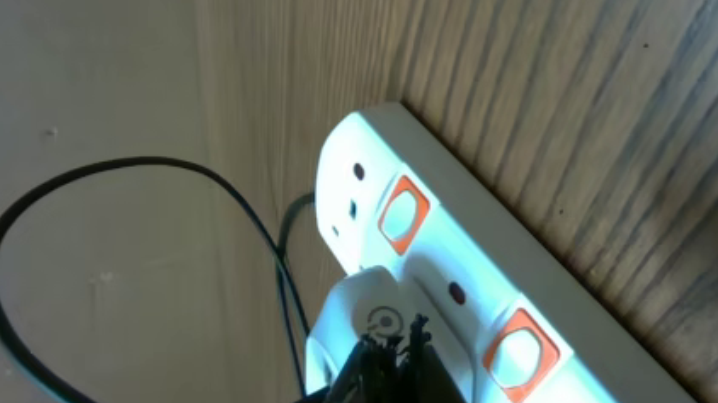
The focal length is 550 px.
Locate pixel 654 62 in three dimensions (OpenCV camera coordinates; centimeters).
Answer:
(6.1, -2.9, 10.7)

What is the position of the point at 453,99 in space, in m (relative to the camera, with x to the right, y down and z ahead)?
(0.030, -0.032, 0.170)

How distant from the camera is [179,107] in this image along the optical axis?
467mm

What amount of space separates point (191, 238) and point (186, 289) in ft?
0.27

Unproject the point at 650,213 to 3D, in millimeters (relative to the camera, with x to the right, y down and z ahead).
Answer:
(66, 3, 119)

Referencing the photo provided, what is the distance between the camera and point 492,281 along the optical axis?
0.15 meters

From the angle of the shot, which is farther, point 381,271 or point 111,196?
point 111,196

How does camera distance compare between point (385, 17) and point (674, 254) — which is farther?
point (385, 17)

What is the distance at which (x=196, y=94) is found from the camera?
46.5 cm

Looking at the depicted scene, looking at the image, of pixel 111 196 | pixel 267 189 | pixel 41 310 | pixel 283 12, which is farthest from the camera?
pixel 41 310

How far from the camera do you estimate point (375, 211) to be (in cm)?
18.4

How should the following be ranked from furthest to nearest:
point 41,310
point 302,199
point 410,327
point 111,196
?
point 41,310 → point 111,196 → point 302,199 → point 410,327

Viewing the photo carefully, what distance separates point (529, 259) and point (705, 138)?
0.06 metres

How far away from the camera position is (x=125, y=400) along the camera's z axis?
0.73m

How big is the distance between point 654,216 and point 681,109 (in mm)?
26

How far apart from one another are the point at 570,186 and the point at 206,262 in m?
0.54

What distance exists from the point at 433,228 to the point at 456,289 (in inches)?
0.76

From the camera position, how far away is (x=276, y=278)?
0.42 meters

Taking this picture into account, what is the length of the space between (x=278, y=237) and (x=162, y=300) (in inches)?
11.92

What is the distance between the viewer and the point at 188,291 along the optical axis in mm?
642

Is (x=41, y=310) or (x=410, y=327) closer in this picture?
(x=410, y=327)

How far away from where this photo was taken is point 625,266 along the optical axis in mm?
130

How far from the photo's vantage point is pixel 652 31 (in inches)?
4.15
